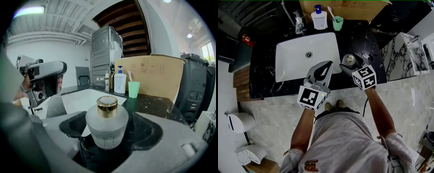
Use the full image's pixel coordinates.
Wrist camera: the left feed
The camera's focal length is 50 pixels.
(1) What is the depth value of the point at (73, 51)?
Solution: 1820 mm.
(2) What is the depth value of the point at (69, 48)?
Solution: 1651 mm.
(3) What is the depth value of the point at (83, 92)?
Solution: 445 mm.
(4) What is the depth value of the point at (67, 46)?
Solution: 1557 mm.
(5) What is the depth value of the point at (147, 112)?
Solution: 151 mm.
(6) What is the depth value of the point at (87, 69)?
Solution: 2393 mm.
